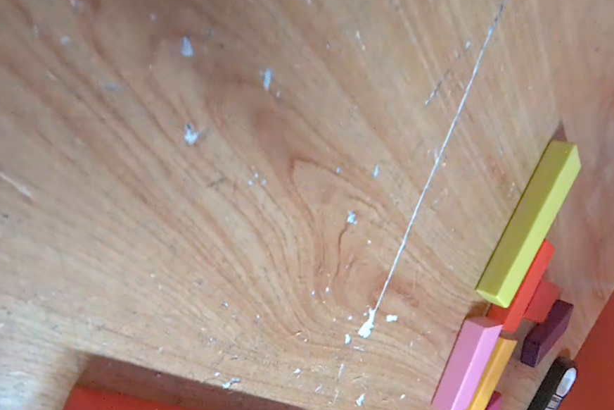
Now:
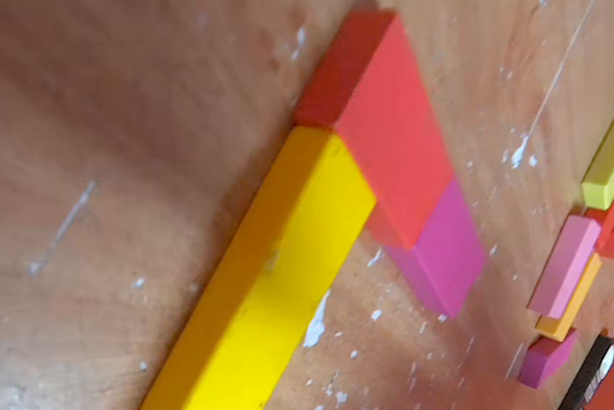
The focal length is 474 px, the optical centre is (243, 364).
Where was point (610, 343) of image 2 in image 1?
[568, 366]
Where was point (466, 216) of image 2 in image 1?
out of view
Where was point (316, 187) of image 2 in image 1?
out of view
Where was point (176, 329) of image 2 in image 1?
out of view
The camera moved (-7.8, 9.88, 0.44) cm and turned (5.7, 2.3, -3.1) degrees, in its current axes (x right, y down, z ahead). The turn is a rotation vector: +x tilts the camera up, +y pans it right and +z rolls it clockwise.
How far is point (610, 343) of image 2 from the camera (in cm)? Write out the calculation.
Match in image 1: (568, 366)
Lens distortion: small
Without the rotation = (568, 366) rotated by (-5.7, -2.3, 3.1) degrees = (541, 429)
Disparity in y = 429 - 343 = 86 px
Pixels from centre = 429 - 364 = 65 px
Depth = (focal length * move down - pixels from centre * move ahead) / disparity = (474 * 9.88 - 65 * 0.44) / 86 = (4683.12 - 28.6) / 86 = 4654.52 / 86 = 54.1 cm
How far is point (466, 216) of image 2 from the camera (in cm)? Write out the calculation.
Match in image 1: out of view, so can't triangulate
Depth ~ 17.4 cm
